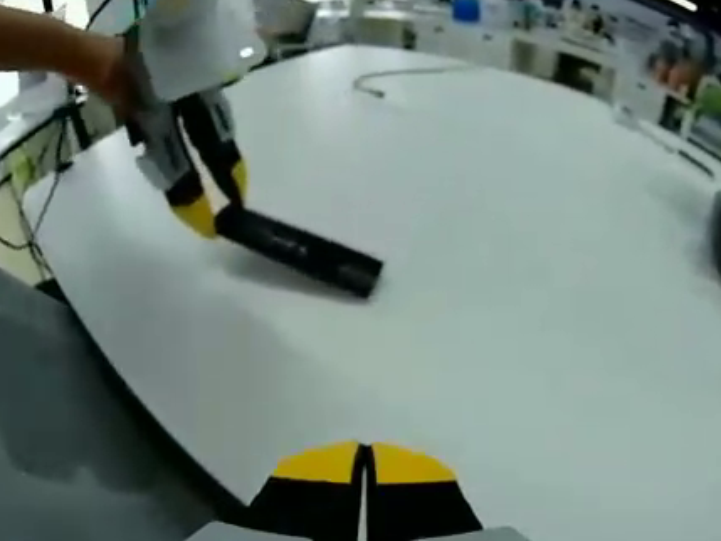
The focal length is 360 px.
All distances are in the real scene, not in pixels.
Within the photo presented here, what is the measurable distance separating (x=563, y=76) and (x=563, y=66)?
101 millimetres

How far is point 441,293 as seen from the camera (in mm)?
279

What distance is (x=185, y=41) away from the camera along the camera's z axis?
149mm

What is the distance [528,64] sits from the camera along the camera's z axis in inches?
96.75

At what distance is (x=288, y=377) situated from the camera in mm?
227

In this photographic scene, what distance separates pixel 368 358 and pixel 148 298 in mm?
200

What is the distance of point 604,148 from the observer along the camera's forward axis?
51.3cm

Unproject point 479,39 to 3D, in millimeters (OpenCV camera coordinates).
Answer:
(897, -1738, 2158)

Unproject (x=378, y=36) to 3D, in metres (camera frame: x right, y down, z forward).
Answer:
(0.165, -2.074, 2.655)

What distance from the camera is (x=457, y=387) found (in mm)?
220

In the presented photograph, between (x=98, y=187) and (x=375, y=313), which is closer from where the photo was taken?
(x=375, y=313)

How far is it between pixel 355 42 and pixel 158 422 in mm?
3019

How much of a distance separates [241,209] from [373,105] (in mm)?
420

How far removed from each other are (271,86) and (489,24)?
9.448 ft

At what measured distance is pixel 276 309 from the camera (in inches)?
10.57

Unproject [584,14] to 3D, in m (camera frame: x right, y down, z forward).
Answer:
(2.524, -2.894, 2.630)

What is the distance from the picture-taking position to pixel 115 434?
0.180m

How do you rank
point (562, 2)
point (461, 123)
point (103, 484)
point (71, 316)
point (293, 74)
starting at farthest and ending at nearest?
point (562, 2)
point (293, 74)
point (461, 123)
point (71, 316)
point (103, 484)

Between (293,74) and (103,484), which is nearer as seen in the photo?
(103,484)

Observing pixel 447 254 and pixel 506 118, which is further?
pixel 506 118

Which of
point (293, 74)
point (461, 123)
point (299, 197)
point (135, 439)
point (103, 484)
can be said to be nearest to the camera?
point (103, 484)

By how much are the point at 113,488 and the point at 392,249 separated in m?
0.286

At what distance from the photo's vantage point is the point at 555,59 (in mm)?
2504
